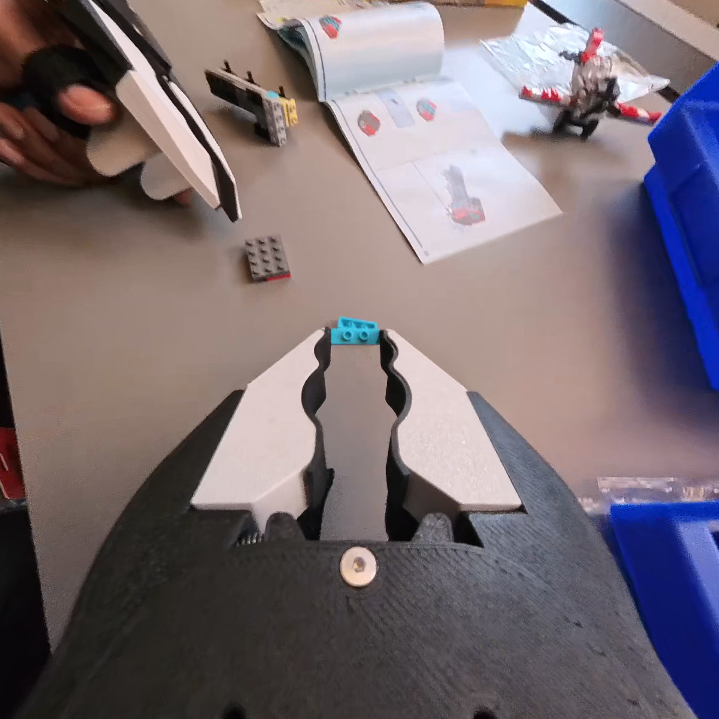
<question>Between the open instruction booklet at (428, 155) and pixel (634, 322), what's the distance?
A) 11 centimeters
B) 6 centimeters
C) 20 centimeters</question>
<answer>C) 20 centimeters</answer>
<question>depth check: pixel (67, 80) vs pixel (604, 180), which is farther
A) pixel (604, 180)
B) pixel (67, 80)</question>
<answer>A) pixel (604, 180)</answer>
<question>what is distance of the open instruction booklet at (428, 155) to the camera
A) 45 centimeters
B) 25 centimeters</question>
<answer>B) 25 centimeters</answer>
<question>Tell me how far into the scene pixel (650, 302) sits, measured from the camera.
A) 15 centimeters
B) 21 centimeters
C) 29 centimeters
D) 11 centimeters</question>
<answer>B) 21 centimeters</answer>
